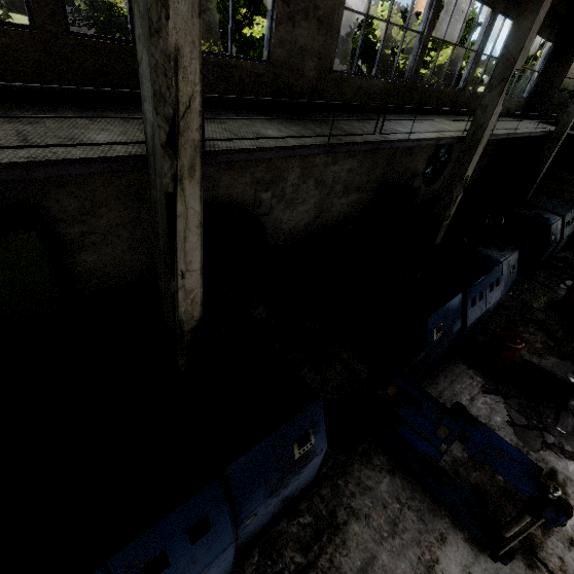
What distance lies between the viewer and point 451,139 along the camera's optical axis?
29.3ft

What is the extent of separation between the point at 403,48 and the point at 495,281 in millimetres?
16143

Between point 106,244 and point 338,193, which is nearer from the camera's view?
point 106,244

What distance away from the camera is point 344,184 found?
1084cm

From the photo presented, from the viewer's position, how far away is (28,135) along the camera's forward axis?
3.86 meters

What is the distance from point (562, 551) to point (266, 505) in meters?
4.53

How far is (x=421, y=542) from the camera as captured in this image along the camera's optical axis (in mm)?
4764

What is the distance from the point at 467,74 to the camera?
12180mm

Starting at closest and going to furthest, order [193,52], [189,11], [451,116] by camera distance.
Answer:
[189,11] → [193,52] → [451,116]

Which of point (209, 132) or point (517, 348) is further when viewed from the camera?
point (517, 348)

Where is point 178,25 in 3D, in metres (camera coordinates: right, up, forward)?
(-1.01, 2.45, 2.99)

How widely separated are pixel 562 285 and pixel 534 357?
200 inches

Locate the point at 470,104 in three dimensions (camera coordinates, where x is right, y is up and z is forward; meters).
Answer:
(7.90, 7.88, 13.42)

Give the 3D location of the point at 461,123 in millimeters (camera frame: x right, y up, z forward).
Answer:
(6222, 5842, 11185)

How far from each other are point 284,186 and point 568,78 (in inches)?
730

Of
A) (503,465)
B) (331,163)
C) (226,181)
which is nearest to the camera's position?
(503,465)

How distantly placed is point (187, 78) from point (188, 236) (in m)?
1.83

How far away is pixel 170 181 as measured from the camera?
383cm

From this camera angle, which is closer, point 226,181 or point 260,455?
point 260,455

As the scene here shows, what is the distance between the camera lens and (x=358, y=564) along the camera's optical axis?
14.7ft

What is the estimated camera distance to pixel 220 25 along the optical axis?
43.6ft

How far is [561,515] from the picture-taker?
146 inches

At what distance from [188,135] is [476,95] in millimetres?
14903
